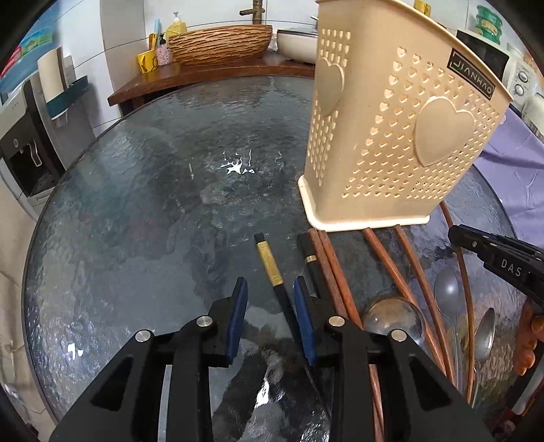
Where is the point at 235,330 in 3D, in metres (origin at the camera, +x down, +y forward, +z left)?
(0.041, 0.075, 0.014)

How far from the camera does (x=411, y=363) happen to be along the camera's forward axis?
4.9cm

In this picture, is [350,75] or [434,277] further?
[434,277]

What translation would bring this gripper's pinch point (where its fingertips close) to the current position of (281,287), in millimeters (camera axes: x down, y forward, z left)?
(4, 3, -7)

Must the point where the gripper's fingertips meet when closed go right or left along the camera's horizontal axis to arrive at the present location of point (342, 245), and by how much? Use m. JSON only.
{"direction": "right", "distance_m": 0.054}

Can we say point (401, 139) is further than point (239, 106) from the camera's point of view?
No

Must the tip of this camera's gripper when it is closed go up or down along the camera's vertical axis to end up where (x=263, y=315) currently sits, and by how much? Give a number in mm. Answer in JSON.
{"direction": "down", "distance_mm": 20}

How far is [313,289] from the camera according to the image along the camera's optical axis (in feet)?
0.441

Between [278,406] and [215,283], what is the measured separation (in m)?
0.091

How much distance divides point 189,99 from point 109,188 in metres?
0.240

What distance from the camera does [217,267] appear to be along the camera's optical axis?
0.458 ft

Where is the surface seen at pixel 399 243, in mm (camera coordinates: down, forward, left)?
(13, 155, -110)

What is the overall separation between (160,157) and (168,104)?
19.0cm

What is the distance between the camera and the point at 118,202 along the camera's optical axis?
17.0 centimetres

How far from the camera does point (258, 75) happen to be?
0.416 metres

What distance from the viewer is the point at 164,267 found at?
13.7cm

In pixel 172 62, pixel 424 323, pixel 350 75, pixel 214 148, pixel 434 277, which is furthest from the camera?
pixel 172 62

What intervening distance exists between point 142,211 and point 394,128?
0.200 m

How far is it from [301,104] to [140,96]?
579 millimetres

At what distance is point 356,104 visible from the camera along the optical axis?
0.246ft

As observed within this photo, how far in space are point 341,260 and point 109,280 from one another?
0.596ft

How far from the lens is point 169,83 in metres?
0.479

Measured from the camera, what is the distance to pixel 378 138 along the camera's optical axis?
89 mm

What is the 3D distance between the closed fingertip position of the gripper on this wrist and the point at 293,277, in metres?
0.017

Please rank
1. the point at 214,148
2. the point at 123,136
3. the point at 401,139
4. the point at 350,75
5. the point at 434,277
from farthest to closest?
the point at 123,136 → the point at 214,148 → the point at 434,277 → the point at 401,139 → the point at 350,75

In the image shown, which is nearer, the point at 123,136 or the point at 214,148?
the point at 214,148

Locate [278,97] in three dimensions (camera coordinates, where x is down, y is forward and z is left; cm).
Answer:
(-23.3, 32.0, -1.2)
